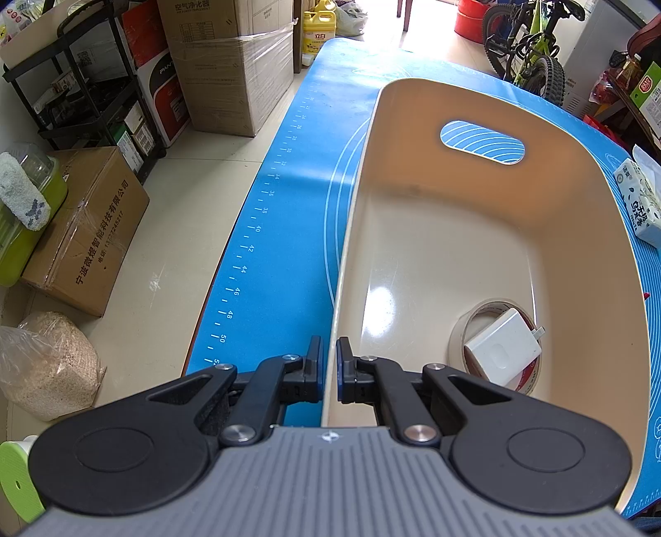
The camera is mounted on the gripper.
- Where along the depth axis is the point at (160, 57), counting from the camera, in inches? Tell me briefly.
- The point at (160, 57) sits 25.2 inches from the camera.
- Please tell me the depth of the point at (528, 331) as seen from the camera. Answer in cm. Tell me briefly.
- Measured from the camera, the point at (528, 331) is 19.6 centimeters away.
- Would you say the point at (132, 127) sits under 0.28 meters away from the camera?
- no
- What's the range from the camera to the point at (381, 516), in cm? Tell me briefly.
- The depth of the point at (381, 516) is 3.5 centimeters.
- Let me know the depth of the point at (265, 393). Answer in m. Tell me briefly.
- The distance between the lens and the point at (265, 393) is 0.074 meters.
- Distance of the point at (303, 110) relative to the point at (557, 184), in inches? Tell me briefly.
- Measured in 3D, the distance from the point at (557, 184) to the point at (303, 110) is 11.3 inches.
